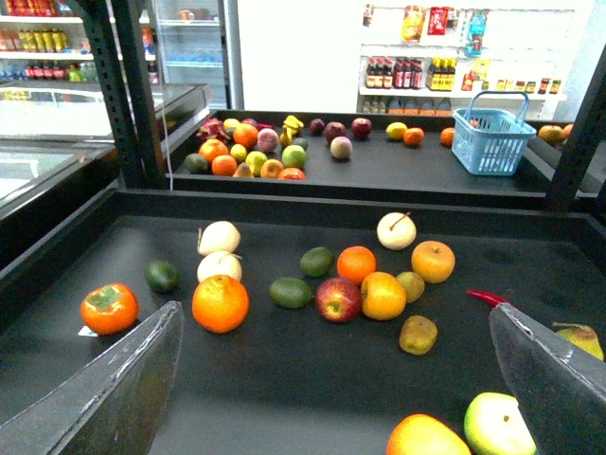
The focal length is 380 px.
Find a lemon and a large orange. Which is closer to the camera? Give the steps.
Lemon: at (396, 128), depth ≈ 177.6 cm
Large orange: at (220, 302), depth ≈ 63.3 cm
Depths: 63.3 < 177.6
Closer: large orange
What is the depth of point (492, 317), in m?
0.10
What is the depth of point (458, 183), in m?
1.34
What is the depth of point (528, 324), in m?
0.09
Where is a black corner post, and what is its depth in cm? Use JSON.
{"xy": [590, 123], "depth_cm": 84.4}
